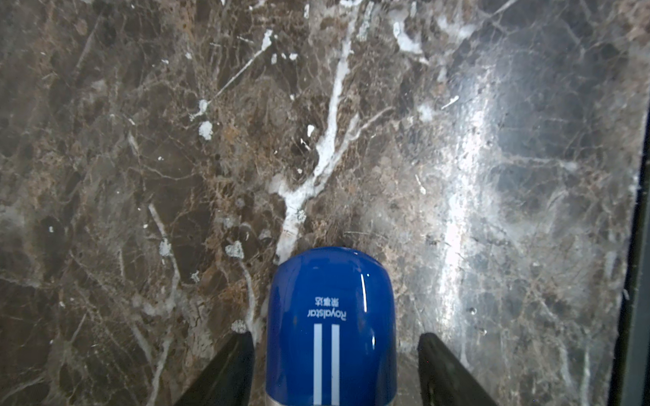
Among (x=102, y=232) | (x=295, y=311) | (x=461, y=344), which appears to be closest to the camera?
(x=295, y=311)

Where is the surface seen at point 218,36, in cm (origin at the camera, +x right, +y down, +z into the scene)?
(-5.8, -8.6, 14.4)

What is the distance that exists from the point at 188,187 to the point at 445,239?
0.138 metres

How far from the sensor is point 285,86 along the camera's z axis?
5.45 inches

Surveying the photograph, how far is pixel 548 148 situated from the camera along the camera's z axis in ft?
0.402

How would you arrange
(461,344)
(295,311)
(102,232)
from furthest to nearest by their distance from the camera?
(102,232) > (461,344) > (295,311)

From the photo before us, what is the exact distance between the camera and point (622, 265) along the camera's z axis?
0.118 m

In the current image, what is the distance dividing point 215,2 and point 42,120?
0.120 meters

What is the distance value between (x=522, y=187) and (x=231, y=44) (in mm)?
167

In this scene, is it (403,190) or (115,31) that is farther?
(115,31)

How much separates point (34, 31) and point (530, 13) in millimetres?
277

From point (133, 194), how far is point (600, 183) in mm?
241

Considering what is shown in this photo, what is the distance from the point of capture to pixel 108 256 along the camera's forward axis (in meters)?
0.148

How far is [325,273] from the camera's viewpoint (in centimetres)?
10.6

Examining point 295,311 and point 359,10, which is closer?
point 295,311

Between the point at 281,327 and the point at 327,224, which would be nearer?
the point at 281,327

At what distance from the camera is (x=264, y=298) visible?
137mm

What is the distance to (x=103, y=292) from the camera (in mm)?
148

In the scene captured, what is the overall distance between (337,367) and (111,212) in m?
0.144

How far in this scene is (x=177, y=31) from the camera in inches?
5.78

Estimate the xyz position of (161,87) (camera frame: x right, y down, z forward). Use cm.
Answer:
(-9.1, -6.1, 14.7)

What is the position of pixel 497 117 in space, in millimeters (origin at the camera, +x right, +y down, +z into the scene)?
(87, -40, 126)

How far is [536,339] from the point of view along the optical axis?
122 mm
